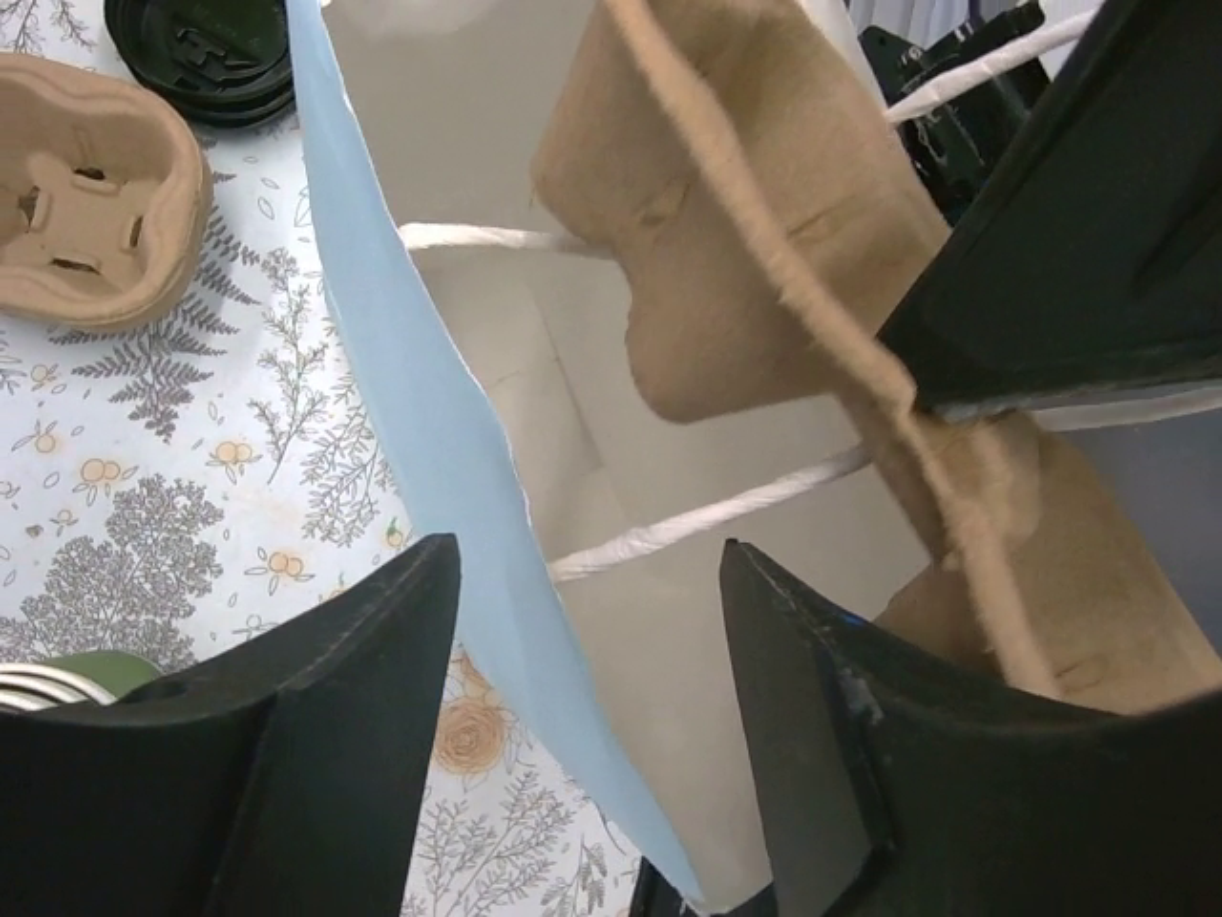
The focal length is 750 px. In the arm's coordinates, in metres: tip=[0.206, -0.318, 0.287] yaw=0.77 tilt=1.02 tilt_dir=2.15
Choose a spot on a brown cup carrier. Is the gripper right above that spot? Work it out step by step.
Brown cup carrier: at (104, 170)
Going straight down, the gripper lands at: (449, 552)
Error right in the image ~ -0.168 m
Error up in the image ~ 0.174 m
Image right, in the arm's axes = (cos(yaw), sin(yaw)) = (cos(0.77), sin(0.77)) = (0.718, 0.696)
Image up, in the arm's axes = (-sin(yaw), cos(yaw)) = (-0.696, 0.718)
Move = error right * image right + error up * image up = -0.168 * (0.718, 0.696) + 0.174 * (-0.696, 0.718) = (-0.242, 0.008) m
New position = tip + move = (0.206, -0.318) + (-0.242, 0.008) = (-0.036, -0.310) m
Length of the move = sqrt((-0.242)**2 + 0.008**2) = 0.242 m
Lined up (within 0.02 m)? 0.242 >= 0.02, so no
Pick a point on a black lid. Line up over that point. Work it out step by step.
Black lid: at (214, 58)
Going straight down, the gripper lands at: (449, 552)
Error right in the image ~ -0.125 m
Error up in the image ~ 0.239 m
Image right, in the arm's axes = (cos(yaw), sin(yaw)) = (cos(0.77), sin(0.77)) = (0.718, 0.696)
Image up, in the arm's axes = (-sin(yaw), cos(yaw)) = (-0.696, 0.718)
Move = error right * image right + error up * image up = -0.125 * (0.718, 0.696) + 0.239 * (-0.696, 0.718) = (-0.256, 0.085) m
New position = tip + move = (0.206, -0.318) + (-0.256, 0.085) = (-0.050, -0.233) m
Length of the move = sqrt((-0.256)**2 + 0.085**2) = 0.270 m
Lined up already (within 0.02 m)? 0.270 >= 0.02, so no
